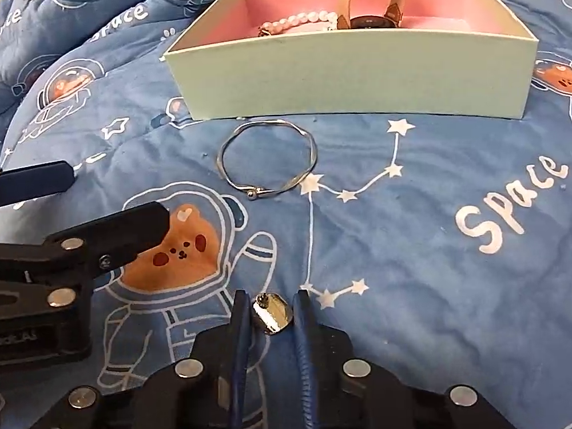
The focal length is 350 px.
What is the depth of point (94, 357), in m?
0.12
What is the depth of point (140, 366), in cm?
11.4
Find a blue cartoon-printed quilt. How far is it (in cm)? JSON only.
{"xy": [471, 298], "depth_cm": 10.7}
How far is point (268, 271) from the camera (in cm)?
13.3
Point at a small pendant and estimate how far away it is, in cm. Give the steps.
Position in the image: (271, 314)
Endpoints: (255, 298), (285, 328)
Apparent span = √((285 − 255)² + (328 − 298)²) = 42 px
True span ≈ 1.5 cm
Distance from the camera = focal length × true span / apparent span = 350 × 1.5 / 42 = 12.5 cm
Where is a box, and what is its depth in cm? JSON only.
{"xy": [350, 81], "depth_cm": 16.7}
